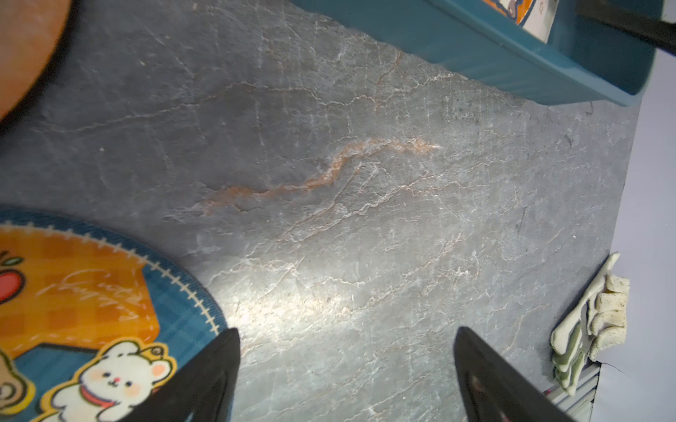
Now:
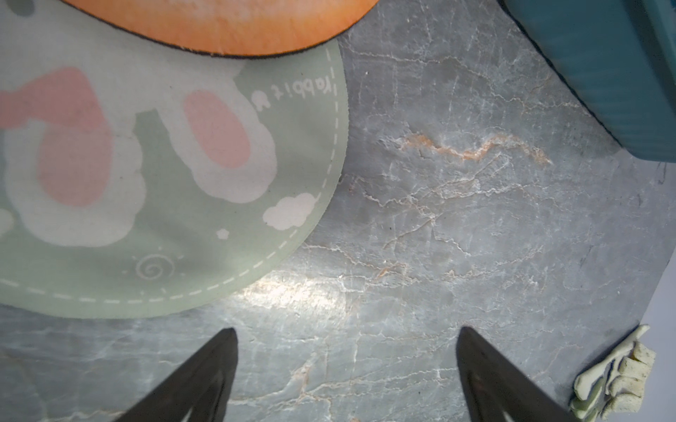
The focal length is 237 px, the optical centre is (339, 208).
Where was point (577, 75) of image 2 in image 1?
[421, 49]
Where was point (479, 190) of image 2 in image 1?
[347, 213]
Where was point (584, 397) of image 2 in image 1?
[563, 350]
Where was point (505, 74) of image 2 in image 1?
[331, 75]
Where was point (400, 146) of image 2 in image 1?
[203, 211]
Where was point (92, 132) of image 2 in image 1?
out of view
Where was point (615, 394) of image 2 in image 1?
[597, 332]
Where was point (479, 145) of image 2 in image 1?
[325, 166]
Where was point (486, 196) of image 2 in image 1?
[360, 215]
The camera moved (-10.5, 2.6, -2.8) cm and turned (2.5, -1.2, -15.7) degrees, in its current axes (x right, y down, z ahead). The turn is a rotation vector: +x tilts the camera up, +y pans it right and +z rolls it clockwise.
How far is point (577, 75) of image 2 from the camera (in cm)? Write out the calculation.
Match in image 1: (421, 49)
Lens distortion: small, but non-square pixels can throw off triangulation
Depth ≈ 18.2 cm
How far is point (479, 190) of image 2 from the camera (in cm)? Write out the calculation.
Match in image 1: (347, 213)
Lens distortion: small
With the camera's turn undone = (347, 213) rotated by (-2.5, 1.2, 15.7) degrees = (349, 226)
Disparity in x = 349 − 479 = -130 px
Pixels from centre = 349 − 339 = 10 px
Depth = (focal length × move right − pixels from centre × move ahead) / disparity = (237 × (-10.5) − 10 × (-2.8)) / (-130) = (-2488.5 − (-28)) / (-130) = -2460.5 / (-130) = 18.9 cm
